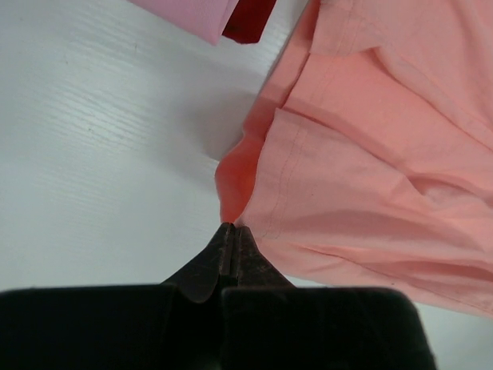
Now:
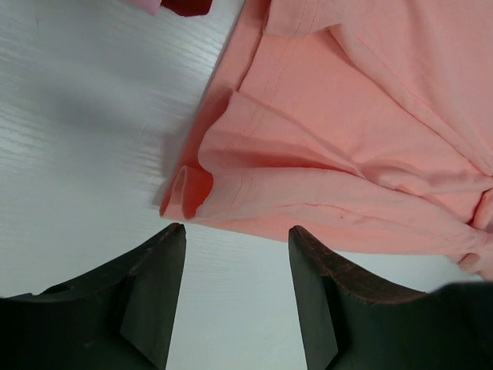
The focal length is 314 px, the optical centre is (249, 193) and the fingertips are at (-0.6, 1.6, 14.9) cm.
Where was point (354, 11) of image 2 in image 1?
[399, 33]
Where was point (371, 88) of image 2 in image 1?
[419, 104]
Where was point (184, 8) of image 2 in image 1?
[241, 35]
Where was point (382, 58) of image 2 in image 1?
[430, 76]
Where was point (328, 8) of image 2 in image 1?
[368, 32]
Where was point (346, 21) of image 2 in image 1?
[387, 43]
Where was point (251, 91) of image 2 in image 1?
[296, 104]
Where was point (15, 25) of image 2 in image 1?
[121, 50]
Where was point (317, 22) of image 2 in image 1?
[357, 44]
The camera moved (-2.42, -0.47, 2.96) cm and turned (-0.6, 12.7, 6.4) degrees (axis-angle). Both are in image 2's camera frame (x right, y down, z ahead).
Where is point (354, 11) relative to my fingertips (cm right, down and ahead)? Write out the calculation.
Same point in image 1: (399, 33)
Lens distortion: small
Corrected for the turn = (399, 33) rotated by (0.6, -12.7, -6.4) degrees = (304, 29)
Parallax in x = 304 - 354 = -50 px
Pixels from centre = 304 - 249 = 55 px
Depth = (focal length * move right - pixels from centre * move ahead) / parallax = (314 * (-2.42) - 55 * 2.96) / (-50) = (-759.88 - 162.8) / (-50) = -922.68 / (-50) = 18.5 cm
Right of the camera = (x - centre x) * depth / focal length = (354 - 249) * 18.5 / 314 = 6.2 cm
Down from the camera = (y - centre y) * depth / focal length = (11 - 193) * 18.5 / 314 = -10.7 cm
From the fingertips = (right, down, depth) - fingertips = (6.2, -10.7, 18.5) - (-0.6, 1.6, 14.9) = (6.8, -12.3, 3.6) cm
Between the fingers? no
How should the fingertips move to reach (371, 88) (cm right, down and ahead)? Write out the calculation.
Same point in image 1: (419, 104)
Lens distortion: small
Corrected for the turn = (419, 104) rotated by (0.6, -12.7, -6.4) degrees = (328, 95)
Parallax in x = 328 - 371 = -43 px
Pixels from centre = 328 - 249 = 79 px
Depth = (focal length * move right - pixels from centre * move ahead) / parallax = (314 * (-2.42) - 79 * 2.96) / (-43) = (-759.88 - 233.84) / (-43) = -993.72 / (-43) = 23.1 cm
Right of the camera = (x - centre x) * depth / focal length = (371 - 249) * 23.1 / 314 = 9.0 cm
Down from the camera = (y - centre y) * depth / focal length = (88 - 193) * 23.1 / 314 = -7.7 cm
From the fingertips = (right, down, depth) - fingertips = (9.0, -7.7, 23.1) - (-0.6, 1.6, 14.9) = (9.6, -9.3, 8.2) cm
Between the fingers? no
